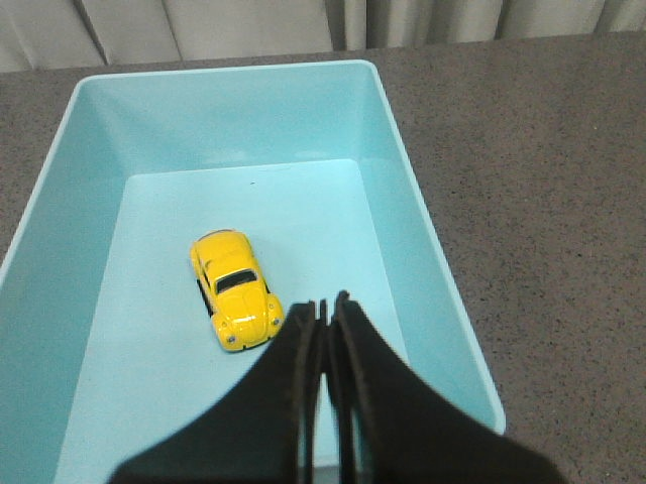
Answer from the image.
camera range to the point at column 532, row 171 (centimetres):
47.2
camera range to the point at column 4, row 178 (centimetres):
46.8
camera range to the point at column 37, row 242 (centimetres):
29.8
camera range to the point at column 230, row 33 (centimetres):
60.0
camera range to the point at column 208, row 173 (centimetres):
46.7
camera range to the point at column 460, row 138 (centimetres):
50.9
